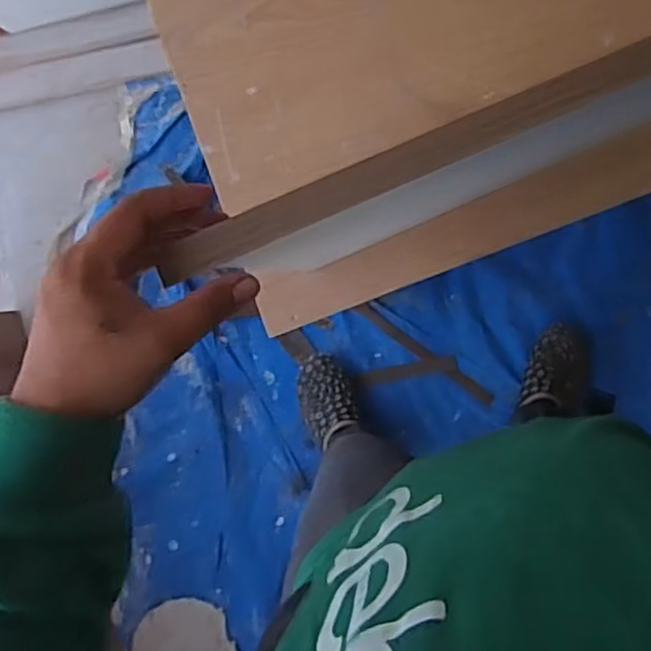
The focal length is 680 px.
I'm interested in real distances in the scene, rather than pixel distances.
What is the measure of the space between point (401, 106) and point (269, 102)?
142mm

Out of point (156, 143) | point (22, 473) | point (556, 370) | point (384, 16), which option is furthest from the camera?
point (156, 143)

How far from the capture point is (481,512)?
31.6cm

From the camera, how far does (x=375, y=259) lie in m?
0.73

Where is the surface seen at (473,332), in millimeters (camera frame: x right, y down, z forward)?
(289, 11, 1310)

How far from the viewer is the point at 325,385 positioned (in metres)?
1.31

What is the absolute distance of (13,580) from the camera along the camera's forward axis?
362 millimetres

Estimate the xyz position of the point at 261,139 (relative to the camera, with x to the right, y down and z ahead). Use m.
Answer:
(-0.066, -0.202, 0.737)

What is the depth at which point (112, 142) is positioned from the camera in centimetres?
140.1

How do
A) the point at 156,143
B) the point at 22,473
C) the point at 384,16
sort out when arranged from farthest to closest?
the point at 156,143
the point at 384,16
the point at 22,473

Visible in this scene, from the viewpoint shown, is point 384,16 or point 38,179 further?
point 38,179

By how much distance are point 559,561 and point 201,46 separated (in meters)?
0.64

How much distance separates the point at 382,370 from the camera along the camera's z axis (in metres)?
1.36

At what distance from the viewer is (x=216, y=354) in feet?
4.53

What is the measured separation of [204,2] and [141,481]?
98.3cm

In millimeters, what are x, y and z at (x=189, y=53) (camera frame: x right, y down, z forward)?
(-142, -291, 729)

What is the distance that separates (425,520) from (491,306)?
1.02m

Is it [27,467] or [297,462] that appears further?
[297,462]

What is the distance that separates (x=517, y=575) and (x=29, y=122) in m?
1.41

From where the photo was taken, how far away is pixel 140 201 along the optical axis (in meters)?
0.39

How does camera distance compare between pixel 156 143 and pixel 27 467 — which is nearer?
pixel 27 467

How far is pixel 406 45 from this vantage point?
695 mm

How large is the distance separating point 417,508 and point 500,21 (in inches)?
22.24
